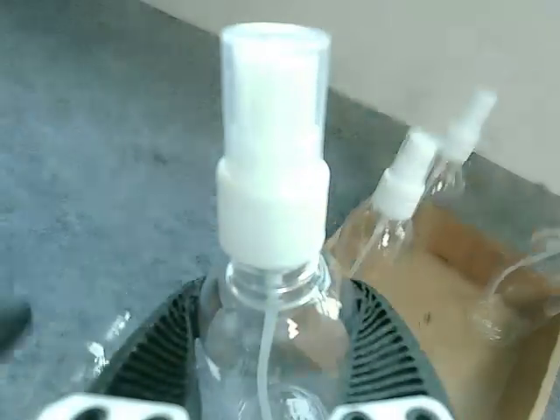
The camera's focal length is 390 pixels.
Point (57, 257) is how far from the camera? Reply in plain English.
Answer: That's 0.289 m.
Check whether the cardboard box at (437, 293) lies at a greater depth than point (434, 181). Write 1 for yes and 0 for no.
Answer: 1
Tell me how far it is between point (33, 381) and the cardboard box at (437, 293). Reply in plain English.
Answer: I'd say 0.277 m.
